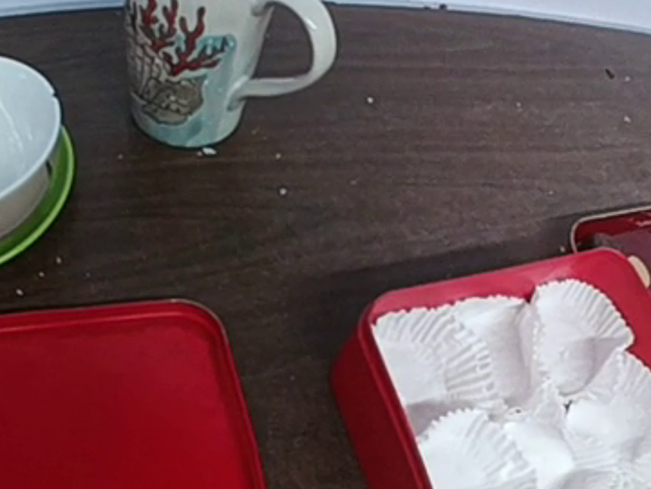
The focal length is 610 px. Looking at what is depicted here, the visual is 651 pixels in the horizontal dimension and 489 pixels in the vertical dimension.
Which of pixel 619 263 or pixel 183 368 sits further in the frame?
pixel 619 263

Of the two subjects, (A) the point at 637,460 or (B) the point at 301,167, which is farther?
(B) the point at 301,167

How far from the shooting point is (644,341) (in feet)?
1.074

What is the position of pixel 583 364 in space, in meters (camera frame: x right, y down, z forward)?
(0.158, 0.073, 0.345)

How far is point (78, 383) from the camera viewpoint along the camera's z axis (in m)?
0.271

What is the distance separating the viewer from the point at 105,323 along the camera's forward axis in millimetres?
293

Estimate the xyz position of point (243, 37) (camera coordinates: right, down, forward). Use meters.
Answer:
(-0.044, -0.113, 0.317)

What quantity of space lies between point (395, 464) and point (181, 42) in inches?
9.27

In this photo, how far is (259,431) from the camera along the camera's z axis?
0.927ft

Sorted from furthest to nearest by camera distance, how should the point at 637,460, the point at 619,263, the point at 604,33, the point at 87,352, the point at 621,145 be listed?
the point at 604,33 → the point at 621,145 → the point at 619,263 → the point at 637,460 → the point at 87,352

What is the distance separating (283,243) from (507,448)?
0.555ft

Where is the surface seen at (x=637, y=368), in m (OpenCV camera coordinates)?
(0.187, 0.073, 0.328)

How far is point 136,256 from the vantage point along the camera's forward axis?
0.323 m

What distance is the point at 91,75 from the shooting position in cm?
40.0

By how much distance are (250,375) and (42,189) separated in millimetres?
140

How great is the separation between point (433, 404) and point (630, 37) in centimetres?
61.0

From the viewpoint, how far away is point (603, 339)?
13.66 inches

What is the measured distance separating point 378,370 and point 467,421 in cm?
6.5

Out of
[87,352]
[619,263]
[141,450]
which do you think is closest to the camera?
[141,450]

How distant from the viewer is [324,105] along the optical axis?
43.6 centimetres

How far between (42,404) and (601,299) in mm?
322

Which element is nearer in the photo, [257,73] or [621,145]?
[257,73]

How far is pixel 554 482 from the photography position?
286mm
